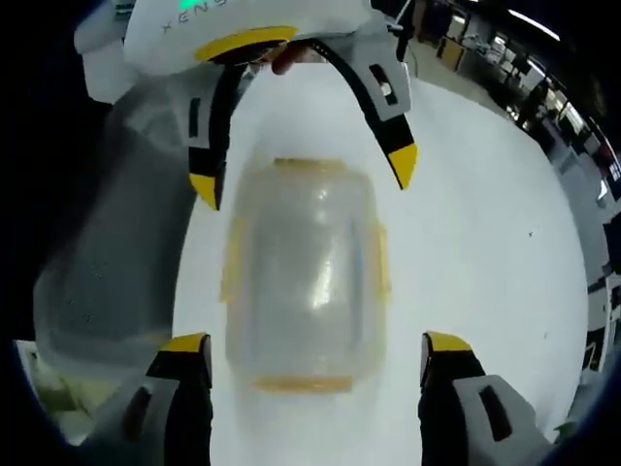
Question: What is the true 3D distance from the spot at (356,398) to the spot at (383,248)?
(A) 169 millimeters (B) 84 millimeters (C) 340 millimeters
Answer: A

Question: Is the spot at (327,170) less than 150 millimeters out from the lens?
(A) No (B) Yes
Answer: A

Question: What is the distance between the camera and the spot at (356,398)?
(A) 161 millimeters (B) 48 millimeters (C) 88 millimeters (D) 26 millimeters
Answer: A

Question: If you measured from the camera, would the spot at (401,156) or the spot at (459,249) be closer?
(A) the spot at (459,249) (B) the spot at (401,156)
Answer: B

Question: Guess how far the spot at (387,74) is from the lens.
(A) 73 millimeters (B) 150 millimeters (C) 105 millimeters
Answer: A

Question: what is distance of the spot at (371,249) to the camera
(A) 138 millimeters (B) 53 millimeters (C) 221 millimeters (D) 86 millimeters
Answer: C

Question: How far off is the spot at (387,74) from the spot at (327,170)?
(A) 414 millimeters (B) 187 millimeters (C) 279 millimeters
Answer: B

